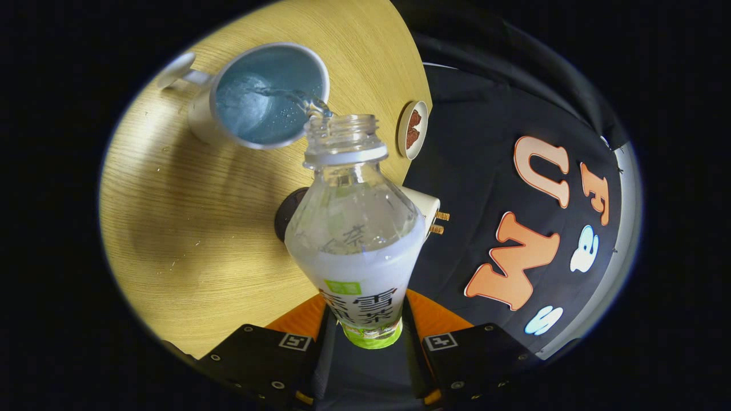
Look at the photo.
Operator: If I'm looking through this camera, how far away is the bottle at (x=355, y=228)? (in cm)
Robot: 6.9
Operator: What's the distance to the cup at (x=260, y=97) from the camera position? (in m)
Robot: 0.125
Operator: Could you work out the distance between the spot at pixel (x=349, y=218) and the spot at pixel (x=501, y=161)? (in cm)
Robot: 70.9
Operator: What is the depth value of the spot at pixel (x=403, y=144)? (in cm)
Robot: 44.0
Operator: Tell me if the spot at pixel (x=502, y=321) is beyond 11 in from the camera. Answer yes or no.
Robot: yes
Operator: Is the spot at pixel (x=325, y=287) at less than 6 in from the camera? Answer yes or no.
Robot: yes
